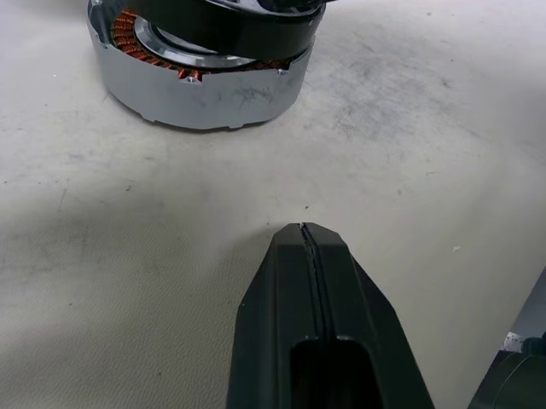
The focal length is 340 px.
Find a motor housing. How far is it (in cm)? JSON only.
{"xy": [196, 94], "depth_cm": 11.3}
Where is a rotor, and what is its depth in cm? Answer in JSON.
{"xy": [239, 30], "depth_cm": 10.1}
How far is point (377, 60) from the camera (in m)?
0.186
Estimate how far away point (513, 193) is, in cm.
14.1
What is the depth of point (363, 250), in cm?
11.2
